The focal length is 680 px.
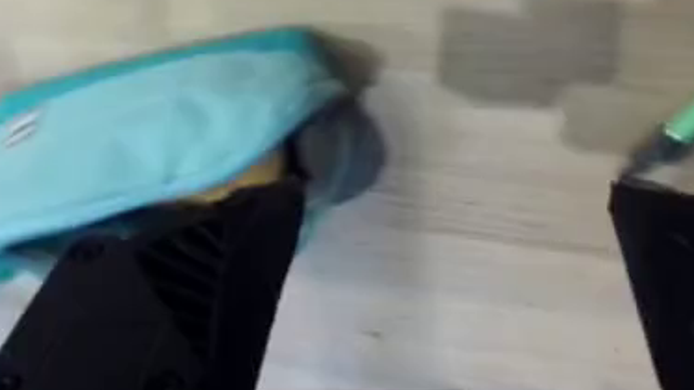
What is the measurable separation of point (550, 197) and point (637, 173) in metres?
0.045

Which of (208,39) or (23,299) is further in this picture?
(23,299)

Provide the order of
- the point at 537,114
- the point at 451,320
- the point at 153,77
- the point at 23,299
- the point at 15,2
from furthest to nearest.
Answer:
the point at 23,299 > the point at 15,2 > the point at 451,320 > the point at 153,77 > the point at 537,114

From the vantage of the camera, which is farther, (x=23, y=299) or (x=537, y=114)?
(x=23, y=299)

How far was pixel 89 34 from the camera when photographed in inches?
15.87

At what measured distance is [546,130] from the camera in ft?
1.028

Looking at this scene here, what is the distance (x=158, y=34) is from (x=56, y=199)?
0.336 feet

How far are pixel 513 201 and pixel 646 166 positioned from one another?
0.229 feet

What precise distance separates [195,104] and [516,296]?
191 mm

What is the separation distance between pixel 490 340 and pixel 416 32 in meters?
0.178

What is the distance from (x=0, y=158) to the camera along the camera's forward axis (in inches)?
15.28

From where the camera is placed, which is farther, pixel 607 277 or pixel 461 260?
pixel 461 260

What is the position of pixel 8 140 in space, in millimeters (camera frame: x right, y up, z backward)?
(-177, 30, -391)

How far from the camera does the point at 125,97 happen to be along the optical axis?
0.349 m

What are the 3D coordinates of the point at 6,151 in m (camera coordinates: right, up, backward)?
(-0.177, 0.024, -0.388)

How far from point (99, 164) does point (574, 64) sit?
225 millimetres

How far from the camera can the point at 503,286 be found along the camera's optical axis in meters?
0.362

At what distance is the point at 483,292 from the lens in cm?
37.0

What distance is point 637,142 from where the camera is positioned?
0.297 meters

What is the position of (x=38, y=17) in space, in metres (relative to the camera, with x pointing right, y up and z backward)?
(-0.175, 0.103, -0.414)

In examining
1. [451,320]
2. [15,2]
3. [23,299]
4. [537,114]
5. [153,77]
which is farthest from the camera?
[23,299]

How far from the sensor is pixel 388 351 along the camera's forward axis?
16.41 inches

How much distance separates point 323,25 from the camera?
1.110 ft
